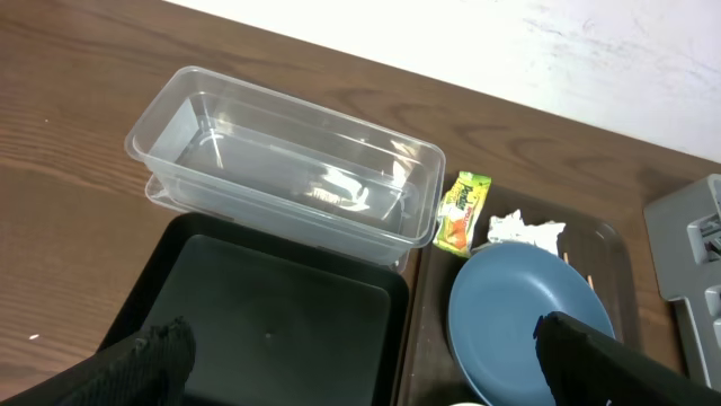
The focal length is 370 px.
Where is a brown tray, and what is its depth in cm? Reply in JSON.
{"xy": [434, 387], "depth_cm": 39.4}
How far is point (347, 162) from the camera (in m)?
0.492
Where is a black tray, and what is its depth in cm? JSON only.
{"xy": [294, 310], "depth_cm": 40.3}
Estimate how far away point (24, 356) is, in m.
0.340
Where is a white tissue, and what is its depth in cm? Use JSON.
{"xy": [507, 230], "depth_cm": 48.4}
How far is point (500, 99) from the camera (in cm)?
64.3
